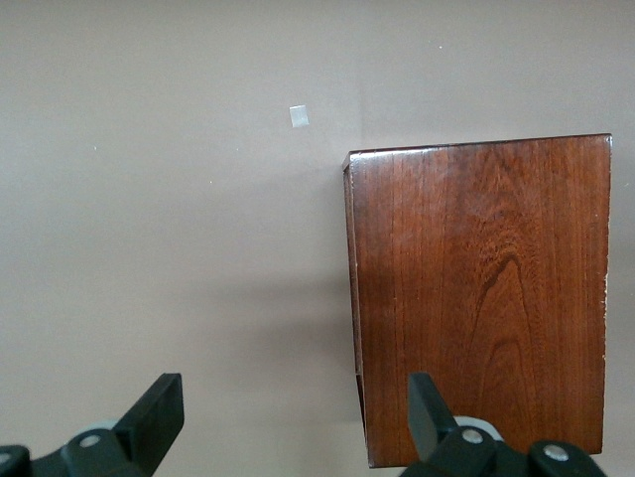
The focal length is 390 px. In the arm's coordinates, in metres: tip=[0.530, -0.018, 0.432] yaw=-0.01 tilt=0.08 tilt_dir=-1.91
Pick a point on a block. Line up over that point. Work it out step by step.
Block: at (479, 240)
Spot straight below the gripper: (321, 237)
Gap right in the picture ≈ 0.165 m
Gap up in the picture ≈ 0.024 m
Picture right, in the arm's axes = (cos(yaw), sin(yaw)) = (cos(-0.01), sin(-0.01)) = (1.000, -0.010)
Picture up, in the arm's axes = (-sin(yaw), cos(yaw)) = (0.010, 1.000)
Move = gap right × picture right + gap up × picture up = 0.165 × (1.000, -0.010) + 0.024 × (0.010, 1.000) = (0.165, 0.022) m
Goal = tip + move = (0.530, -0.018) + (0.165, 0.022) = (0.695, 0.004) m
Length of the move = √(0.165² + 0.022²) = 0.166 m
Lined up before moving (within 0.02 m)? 0.166 ≥ 0.02, so no
